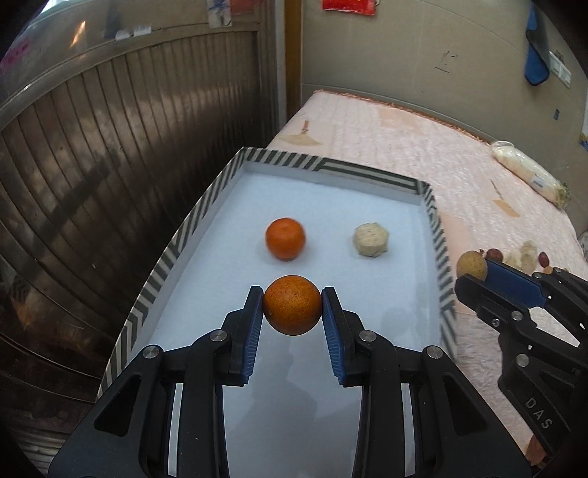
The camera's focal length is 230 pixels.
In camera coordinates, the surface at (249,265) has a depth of 19.1 cm.
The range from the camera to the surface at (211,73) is 31.1 cm.
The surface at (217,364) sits 6.7 cm from the camera.
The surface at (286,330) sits 10.8 cm from the camera.
